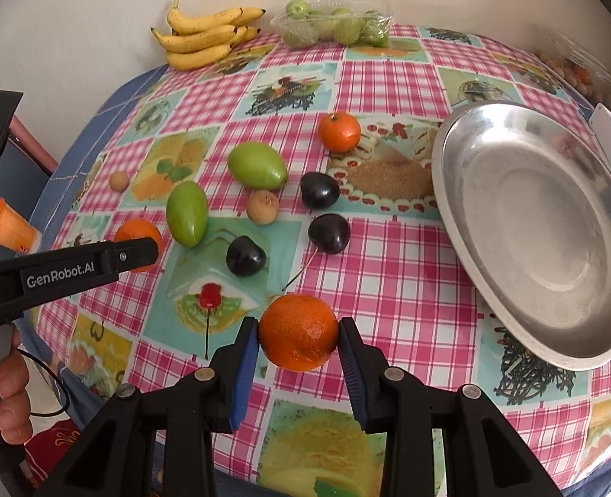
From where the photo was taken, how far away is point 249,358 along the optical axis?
0.09 m

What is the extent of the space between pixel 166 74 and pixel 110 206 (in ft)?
1.27

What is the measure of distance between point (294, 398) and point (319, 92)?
0.29 meters

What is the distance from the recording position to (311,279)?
17.3cm

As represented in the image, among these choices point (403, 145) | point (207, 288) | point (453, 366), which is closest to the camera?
point (453, 366)

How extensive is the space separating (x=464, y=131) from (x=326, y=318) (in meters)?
0.19

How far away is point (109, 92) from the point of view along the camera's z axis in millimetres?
556

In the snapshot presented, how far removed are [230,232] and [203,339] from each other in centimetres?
8.6

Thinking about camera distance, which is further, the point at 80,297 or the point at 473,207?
the point at 80,297

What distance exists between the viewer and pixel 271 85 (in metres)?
0.29

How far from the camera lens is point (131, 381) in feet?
0.53

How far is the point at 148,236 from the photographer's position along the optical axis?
16.4 centimetres

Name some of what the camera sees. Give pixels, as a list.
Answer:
- steel plate (548, 340)

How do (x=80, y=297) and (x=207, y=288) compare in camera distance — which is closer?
(x=207, y=288)

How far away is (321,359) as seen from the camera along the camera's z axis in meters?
0.11

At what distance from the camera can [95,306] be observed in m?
0.20

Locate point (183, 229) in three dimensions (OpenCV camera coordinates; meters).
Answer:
(-0.093, -0.015, 0.187)

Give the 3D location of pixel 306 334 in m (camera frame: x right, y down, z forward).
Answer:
(0.000, 0.035, 0.103)
